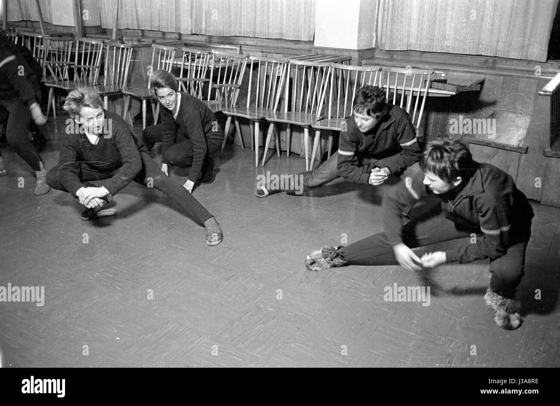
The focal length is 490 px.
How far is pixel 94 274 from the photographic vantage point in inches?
113

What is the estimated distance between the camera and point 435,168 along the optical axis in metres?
1.52

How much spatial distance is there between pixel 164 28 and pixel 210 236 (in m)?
4.63

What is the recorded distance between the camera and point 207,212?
11.0 ft

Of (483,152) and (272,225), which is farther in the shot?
(272,225)

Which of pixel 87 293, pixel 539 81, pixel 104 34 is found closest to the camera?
pixel 87 293

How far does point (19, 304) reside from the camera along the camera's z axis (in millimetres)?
2574

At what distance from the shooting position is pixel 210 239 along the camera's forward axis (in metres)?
3.21

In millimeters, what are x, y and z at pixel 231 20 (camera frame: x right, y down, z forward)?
(-609, -2277, 6133)

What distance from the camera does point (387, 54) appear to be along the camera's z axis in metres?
5.07

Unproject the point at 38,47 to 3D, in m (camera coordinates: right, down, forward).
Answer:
(-3.14, -2.03, 6.41)

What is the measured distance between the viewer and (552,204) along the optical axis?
200 centimetres

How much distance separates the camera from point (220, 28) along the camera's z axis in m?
6.26

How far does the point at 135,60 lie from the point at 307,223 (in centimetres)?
372

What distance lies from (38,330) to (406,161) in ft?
7.10

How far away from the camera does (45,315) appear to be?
2494 mm

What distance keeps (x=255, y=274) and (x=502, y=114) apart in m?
2.70

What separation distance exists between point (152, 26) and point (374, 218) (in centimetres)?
537

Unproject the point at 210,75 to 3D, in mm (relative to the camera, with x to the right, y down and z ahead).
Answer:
(-753, -1383, 5332)

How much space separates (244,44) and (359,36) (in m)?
1.77

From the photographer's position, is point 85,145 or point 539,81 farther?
point 539,81

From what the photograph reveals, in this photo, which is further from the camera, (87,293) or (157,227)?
(157,227)
